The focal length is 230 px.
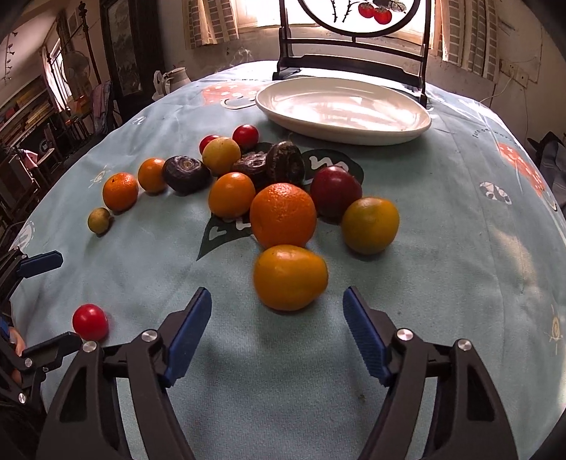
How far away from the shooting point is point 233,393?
0.318 feet

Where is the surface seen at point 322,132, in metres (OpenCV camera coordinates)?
(0.040, -0.099, 0.212)

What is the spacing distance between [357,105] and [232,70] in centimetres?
46.7

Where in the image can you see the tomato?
[90, 322]

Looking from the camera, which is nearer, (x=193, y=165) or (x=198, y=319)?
(x=198, y=319)

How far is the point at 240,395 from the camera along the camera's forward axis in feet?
0.317

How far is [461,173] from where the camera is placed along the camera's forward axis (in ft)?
0.649

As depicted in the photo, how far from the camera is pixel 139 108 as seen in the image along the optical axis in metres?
1.250

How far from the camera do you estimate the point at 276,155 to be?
17.4cm

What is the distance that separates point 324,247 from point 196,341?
10.5 centimetres

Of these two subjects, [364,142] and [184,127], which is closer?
[364,142]

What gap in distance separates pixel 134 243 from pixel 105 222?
0.051m

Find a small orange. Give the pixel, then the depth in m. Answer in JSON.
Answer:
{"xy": [290, 277], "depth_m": 0.113}

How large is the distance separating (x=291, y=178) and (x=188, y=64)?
5.168ft

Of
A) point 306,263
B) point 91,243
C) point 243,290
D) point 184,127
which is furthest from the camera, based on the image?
point 184,127

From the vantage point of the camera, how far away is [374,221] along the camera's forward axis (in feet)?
0.434

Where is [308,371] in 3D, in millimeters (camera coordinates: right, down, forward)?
(14, 76, 104)

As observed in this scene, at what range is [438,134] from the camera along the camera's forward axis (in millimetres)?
262

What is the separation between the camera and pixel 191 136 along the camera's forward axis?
0.920ft
